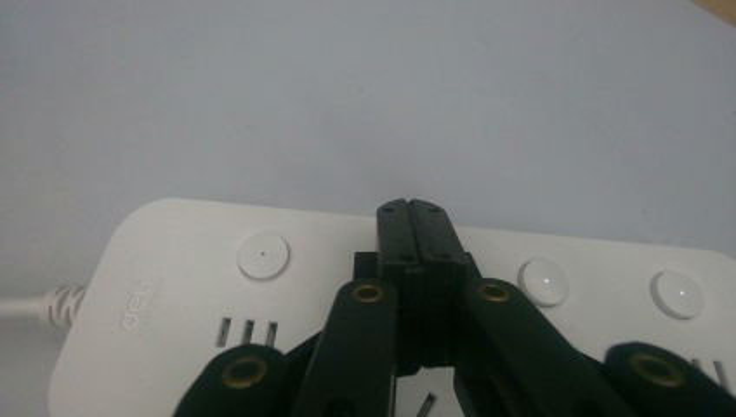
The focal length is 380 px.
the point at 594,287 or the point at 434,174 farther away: The point at 434,174.
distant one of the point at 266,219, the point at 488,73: The point at 488,73.
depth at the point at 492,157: 17.2 cm.
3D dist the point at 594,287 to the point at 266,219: 10.1 cm.
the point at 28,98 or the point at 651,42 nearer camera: The point at 28,98.
